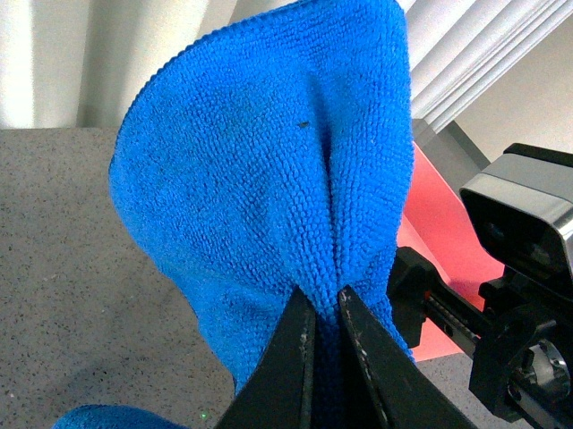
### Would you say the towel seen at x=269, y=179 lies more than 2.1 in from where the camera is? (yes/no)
yes

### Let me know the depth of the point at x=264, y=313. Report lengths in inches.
4.2 in

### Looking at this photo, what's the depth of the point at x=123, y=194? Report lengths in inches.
5.4 in

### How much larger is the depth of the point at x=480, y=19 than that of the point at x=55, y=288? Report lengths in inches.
15.0 in

